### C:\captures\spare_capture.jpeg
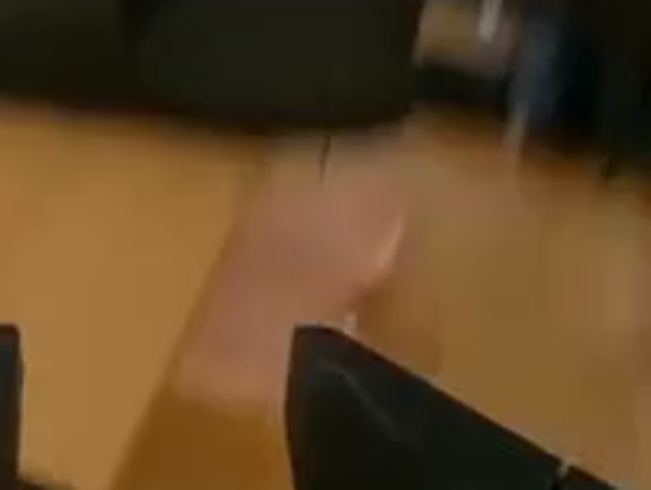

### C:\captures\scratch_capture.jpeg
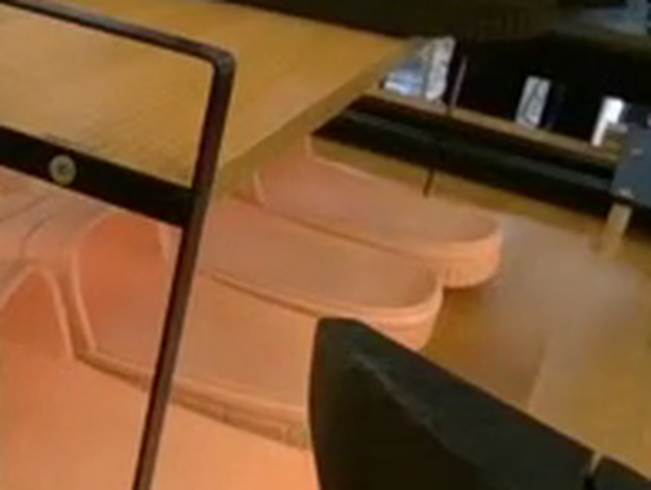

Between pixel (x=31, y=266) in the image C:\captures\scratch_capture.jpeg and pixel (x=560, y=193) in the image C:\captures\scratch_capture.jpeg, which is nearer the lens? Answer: pixel (x=31, y=266) in the image C:\captures\scratch_capture.jpeg
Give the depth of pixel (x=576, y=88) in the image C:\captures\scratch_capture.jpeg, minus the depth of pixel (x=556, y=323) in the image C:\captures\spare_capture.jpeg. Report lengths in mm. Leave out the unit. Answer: 571
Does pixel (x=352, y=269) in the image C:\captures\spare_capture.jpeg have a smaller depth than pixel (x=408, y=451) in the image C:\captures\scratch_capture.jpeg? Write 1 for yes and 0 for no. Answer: 0
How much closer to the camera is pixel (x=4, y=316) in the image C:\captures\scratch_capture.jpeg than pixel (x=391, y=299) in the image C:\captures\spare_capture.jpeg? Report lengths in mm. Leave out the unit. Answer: 176
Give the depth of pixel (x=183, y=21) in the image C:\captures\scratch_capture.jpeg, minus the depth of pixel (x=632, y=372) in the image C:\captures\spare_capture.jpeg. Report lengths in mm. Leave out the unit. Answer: -160
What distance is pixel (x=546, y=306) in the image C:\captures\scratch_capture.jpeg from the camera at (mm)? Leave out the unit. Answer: 626
